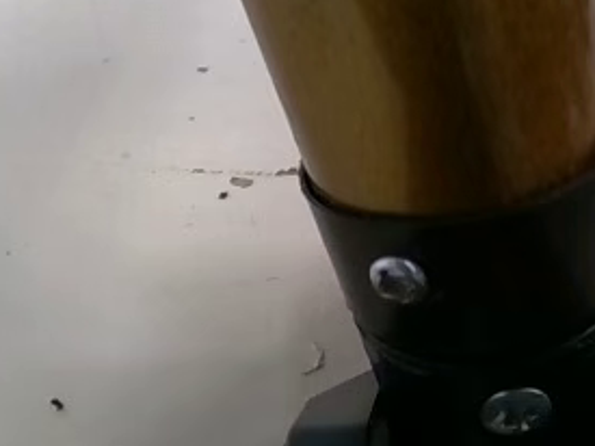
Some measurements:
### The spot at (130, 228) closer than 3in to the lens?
Nope

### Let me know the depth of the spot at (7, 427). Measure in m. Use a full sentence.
Relative to the camera, the spot at (7, 427) sits at a depth of 0.112m.

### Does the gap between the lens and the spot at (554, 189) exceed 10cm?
Nope

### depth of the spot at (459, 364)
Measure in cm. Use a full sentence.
The z-distance from the camera to the spot at (459, 364) is 7.2cm.

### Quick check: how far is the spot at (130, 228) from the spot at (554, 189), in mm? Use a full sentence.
From the spot at (130, 228) to the spot at (554, 189) it is 84mm.

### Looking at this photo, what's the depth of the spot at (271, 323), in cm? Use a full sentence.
The distance from the camera to the spot at (271, 323) is 11.5cm.

